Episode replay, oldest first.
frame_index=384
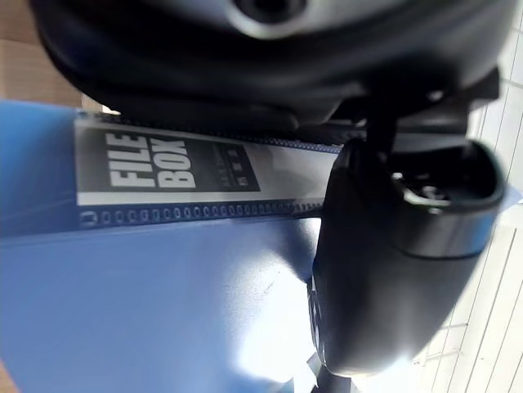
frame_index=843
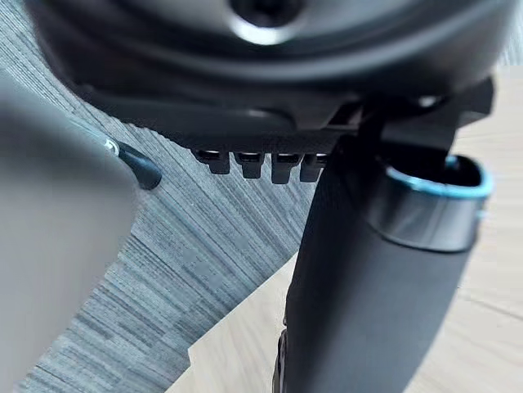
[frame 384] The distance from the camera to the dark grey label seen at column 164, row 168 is 2.6in.
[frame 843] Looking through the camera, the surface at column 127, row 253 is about 21.4in away.
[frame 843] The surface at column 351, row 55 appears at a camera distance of 1.6in.
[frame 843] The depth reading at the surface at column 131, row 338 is 22.5in.
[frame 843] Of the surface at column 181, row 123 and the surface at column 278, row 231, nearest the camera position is the surface at column 181, row 123.
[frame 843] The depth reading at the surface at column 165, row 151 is 21.5in.
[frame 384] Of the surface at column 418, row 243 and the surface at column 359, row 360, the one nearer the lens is the surface at column 418, row 243.
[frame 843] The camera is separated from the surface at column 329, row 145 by 2.8in.
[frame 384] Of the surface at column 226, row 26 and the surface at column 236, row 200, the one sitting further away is the surface at column 236, row 200.
